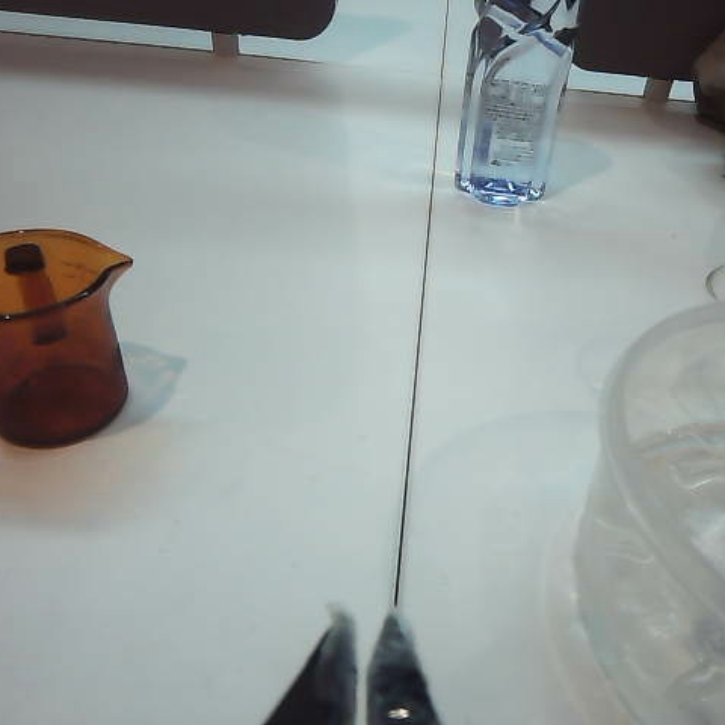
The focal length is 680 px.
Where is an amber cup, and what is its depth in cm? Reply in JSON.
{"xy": [26, 316], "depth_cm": 21.9}
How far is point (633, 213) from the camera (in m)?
0.456
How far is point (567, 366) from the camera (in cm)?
32.2
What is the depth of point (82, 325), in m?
0.235
